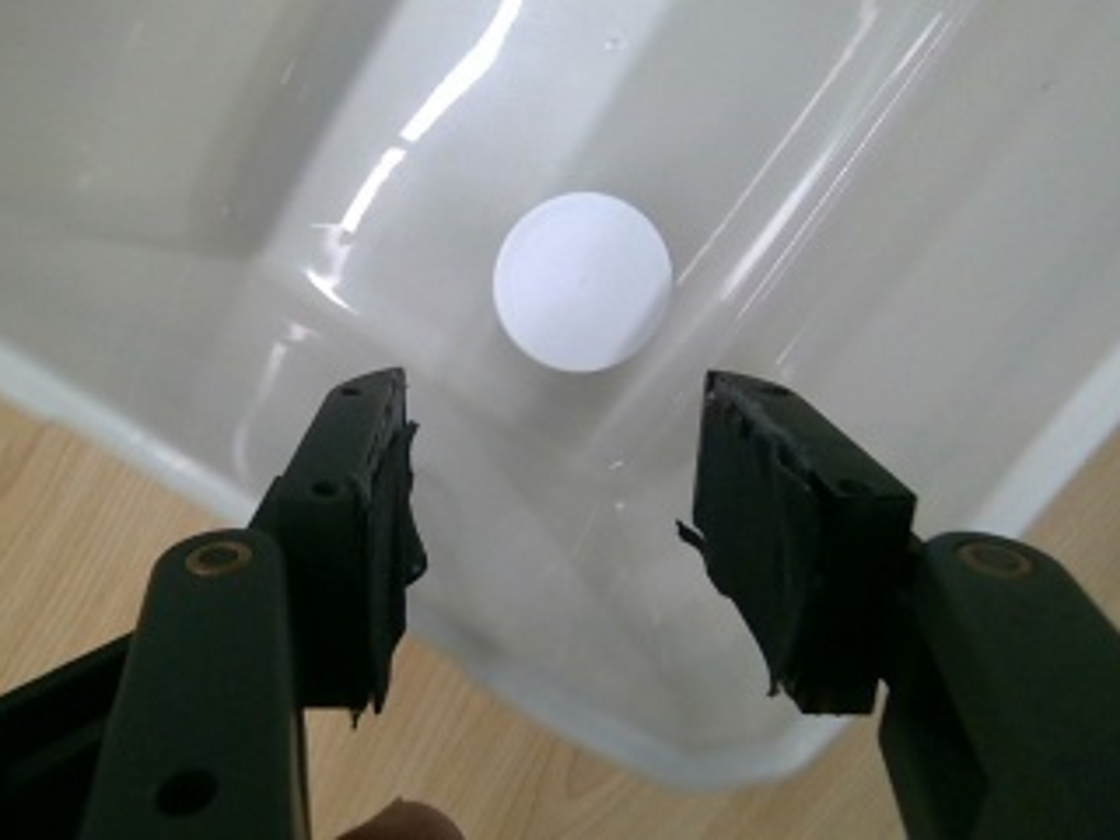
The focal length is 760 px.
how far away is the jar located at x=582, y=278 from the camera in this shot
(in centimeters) 18.1 centimeters
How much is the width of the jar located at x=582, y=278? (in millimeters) 42 millimeters
